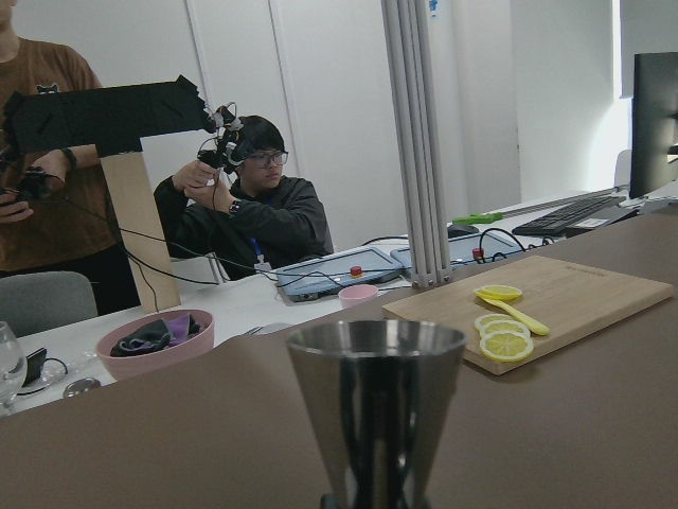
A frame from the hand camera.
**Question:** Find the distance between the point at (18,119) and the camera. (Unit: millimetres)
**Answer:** 1064 mm.

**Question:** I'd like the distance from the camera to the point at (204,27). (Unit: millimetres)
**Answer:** Roughly 2404 mm.

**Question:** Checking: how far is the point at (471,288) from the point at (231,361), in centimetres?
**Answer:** They're about 37.4 cm apart.

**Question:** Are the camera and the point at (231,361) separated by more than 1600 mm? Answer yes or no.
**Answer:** No.

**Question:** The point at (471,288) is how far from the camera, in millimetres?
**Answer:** Its depth is about 761 mm.

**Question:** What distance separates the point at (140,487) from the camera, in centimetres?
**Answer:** Approximately 45.1 cm.

